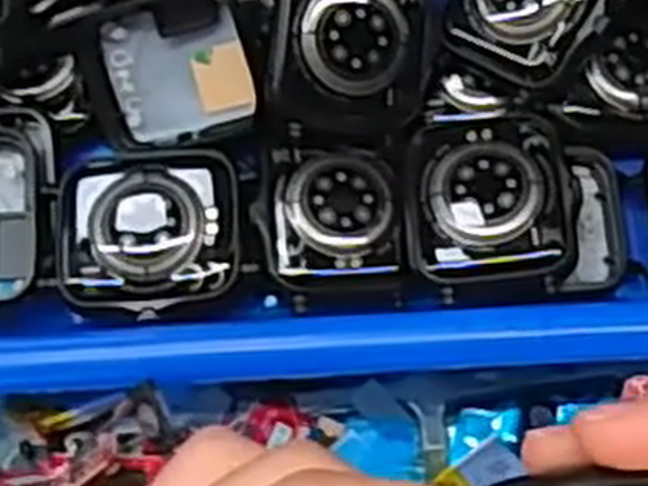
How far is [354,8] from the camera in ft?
0.88

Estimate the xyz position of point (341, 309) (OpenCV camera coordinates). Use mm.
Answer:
(4, 14, 269)

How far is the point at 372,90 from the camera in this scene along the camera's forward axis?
27.3 centimetres

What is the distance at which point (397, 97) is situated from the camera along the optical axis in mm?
276

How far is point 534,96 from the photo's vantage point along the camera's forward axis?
0.893 ft

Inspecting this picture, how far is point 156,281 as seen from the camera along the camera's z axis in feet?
0.87

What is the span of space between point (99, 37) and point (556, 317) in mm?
125

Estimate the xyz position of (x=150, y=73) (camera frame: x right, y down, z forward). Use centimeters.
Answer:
(-4.2, -4.1, 29.2)

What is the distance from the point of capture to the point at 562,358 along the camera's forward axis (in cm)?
27.5

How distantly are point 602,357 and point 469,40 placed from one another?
79mm

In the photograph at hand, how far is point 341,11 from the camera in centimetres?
26.8

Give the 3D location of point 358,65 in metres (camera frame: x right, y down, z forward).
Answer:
(0.008, -0.040, 0.271)

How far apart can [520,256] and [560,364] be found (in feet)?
0.10

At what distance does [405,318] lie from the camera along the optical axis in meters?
0.27

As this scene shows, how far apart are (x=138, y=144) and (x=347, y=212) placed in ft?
0.19

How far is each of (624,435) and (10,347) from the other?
14.5 centimetres

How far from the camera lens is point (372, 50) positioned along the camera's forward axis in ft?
0.89
